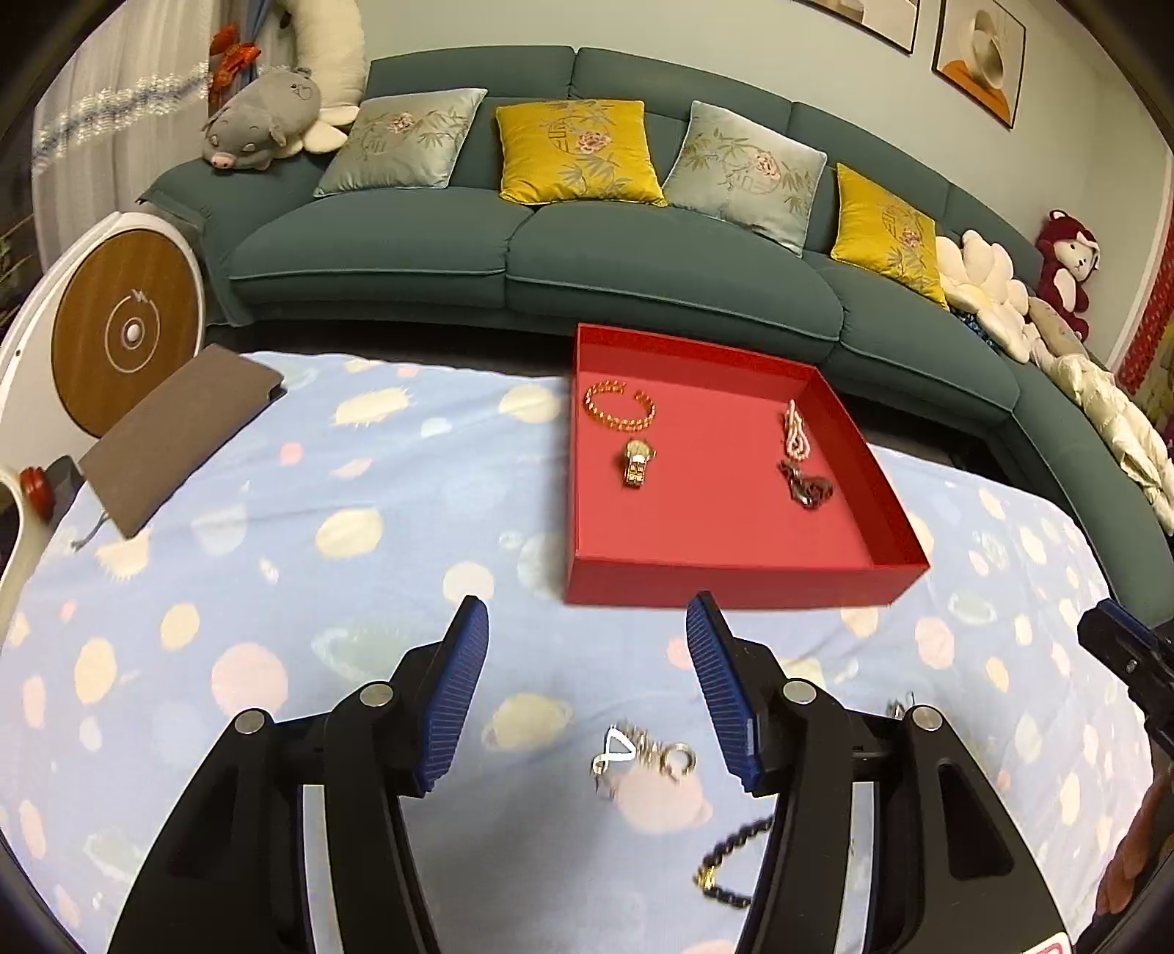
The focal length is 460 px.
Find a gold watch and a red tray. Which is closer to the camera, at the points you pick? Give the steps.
Gold watch: at (636, 461), depth ≈ 31.4 cm
Red tray: at (734, 573), depth ≈ 22.8 cm
Comparison: 22.8 < 31.4
Closer: red tray
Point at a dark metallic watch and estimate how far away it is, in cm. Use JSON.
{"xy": [807, 487], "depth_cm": 33.2}
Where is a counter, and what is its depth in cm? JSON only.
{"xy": [293, 529], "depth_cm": 25.0}
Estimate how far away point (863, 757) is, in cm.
6.2
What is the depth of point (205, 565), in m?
0.217
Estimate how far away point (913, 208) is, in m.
0.979
